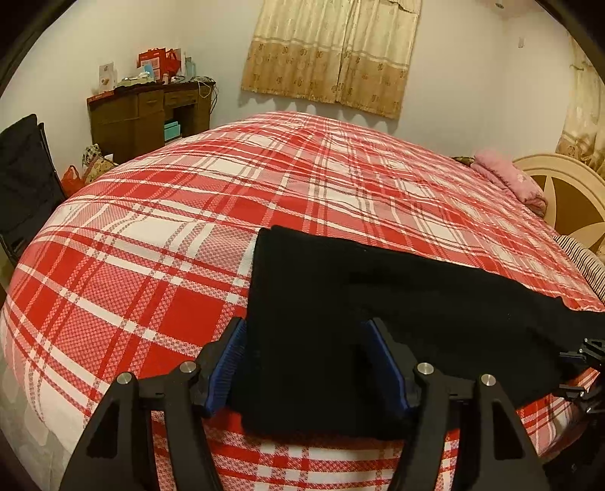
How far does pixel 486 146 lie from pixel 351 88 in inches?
61.12

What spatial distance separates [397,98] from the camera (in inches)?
62.42

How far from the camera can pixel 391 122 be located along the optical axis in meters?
1.79

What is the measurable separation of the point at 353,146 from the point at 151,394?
0.65m

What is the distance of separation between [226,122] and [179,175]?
2213 mm

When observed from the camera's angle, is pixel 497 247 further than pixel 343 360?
Yes

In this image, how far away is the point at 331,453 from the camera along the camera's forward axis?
0.08 m

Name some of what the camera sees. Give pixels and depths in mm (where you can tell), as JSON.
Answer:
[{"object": "cluttered wooden desk", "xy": [151, 113], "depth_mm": 1039}, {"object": "pink folded blanket", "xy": [511, 181]}, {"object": "red plaid bed cover", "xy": [189, 227], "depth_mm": 161}, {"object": "black chair", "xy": [23, 181]}, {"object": "cream headboard", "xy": [567, 189]}]

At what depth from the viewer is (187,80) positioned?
4.446ft

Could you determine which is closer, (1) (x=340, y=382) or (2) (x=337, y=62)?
(1) (x=340, y=382)

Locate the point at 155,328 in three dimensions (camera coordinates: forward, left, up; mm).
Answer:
(102, 80, -37)

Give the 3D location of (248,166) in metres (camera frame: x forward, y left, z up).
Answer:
(0.285, 0.075, 0.125)

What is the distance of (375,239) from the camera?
229 millimetres

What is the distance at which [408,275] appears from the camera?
6.40 inches

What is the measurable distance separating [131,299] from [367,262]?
0.15 m

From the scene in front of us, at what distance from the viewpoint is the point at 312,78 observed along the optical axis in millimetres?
1561

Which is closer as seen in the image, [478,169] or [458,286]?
[458,286]

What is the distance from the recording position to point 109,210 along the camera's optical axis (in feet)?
0.51
